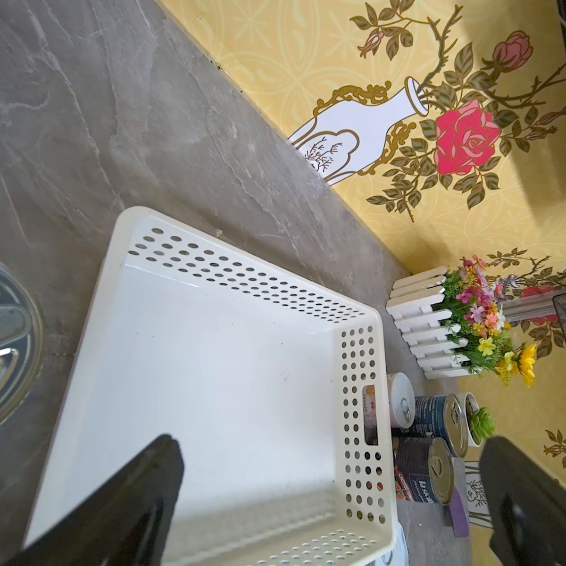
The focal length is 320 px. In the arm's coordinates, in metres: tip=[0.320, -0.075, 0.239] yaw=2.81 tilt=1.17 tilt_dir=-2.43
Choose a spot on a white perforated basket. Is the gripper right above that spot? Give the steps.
White perforated basket: at (227, 354)
Going straight down, the gripper lands at: (81, 442)
Gap right in the image ≈ 0.111 m
Gap up in the image ≈ 0.079 m
Image right, in the arm's axes = (cos(yaw), sin(yaw)) = (cos(2.81), sin(2.81)) = (-0.946, 0.326)
Image up, in the arm's axes = (-sin(yaw), cos(yaw)) = (-0.326, -0.946)
Move = gap right × image right + gap up × image up = 0.111 × (-0.946, 0.326) + 0.079 × (-0.326, -0.946) = (-0.131, -0.039) m
Goal = tip + move = (0.320, -0.075) + (-0.131, -0.039) = (0.189, -0.114) m
Distance to move = √((-0.131)² + (-0.039)²) = 0.137 m
Lined up (within 0.02 m)? 0.137 ≥ 0.02, so no
